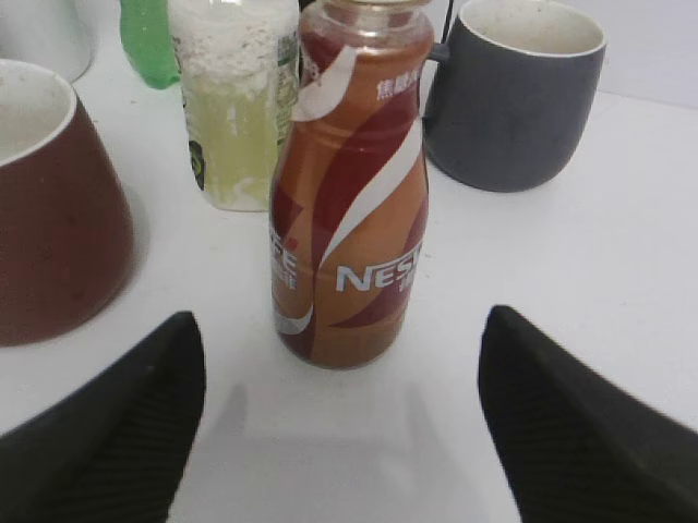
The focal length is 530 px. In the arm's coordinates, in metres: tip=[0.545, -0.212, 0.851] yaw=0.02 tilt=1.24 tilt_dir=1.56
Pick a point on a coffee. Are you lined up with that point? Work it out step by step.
Coffee: at (351, 208)
Where the gripper would land if lowered straight down: (325, 502)
Gap right in the image ≈ 0.003 m
Gap up in the image ≈ 0.053 m
Image right, in the arm's axes = (cos(yaw), sin(yaw)) = (cos(0.02), sin(0.02)) = (1.000, 0.020)
Image up, in the arm's axes = (-sin(yaw), cos(yaw)) = (-0.020, 1.000)
Move = gap right · image right + gap up · image up = 0.003 · (1.000, 0.020) + 0.053 · (-0.020, 1.000) = (0.002, 0.053) m
Goal = tip + move = (0.545, -0.212) + (0.002, 0.053) = (0.547, -0.159) m
Length of the move = √(0.002² + 0.053²) = 0.053 m
Lined up (within 0.02 m)? 0.053 ≥ 0.02, so no
